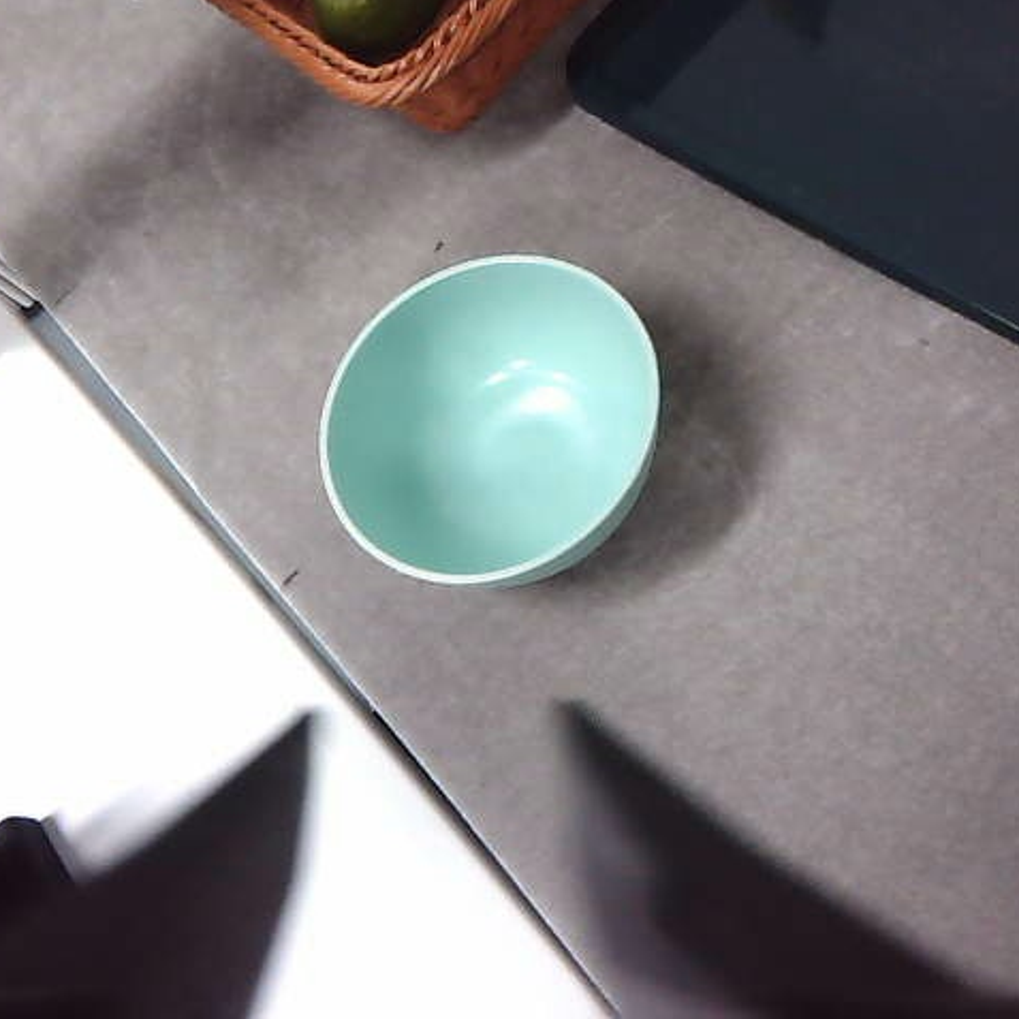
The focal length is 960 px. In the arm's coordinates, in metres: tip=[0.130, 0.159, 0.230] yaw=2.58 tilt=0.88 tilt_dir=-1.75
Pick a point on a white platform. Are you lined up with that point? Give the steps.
White platform: pixel (56, 637)
Going straight down, the gripper lands at: (707, 863)
Gap right in the picture: about -0.269 m
Gap up in the picture: about 0.098 m
Picture right, in the arm's axes = (cos(yaw), sin(yaw)) = (cos(2.58), sin(2.58)) = (-0.846, 0.533)
Picture up, in the arm's axes = (-sin(yaw), cos(yaw)) = (-0.533, -0.846)
Move = gap right * picture right + gap up * picture up = -0.269 * (-0.846, 0.533) + 0.098 * (-0.533, -0.846) = (0.175, -0.226) m
Target = tip + move = (0.130, 0.159) + (0.175, -0.226) = (0.305, -0.067) m
Length of the move = sqrt(0.175^2 + (-0.226)^2) = 0.286 m
Lined up (within 0.02 m)? 0.286 >= 0.02, so no
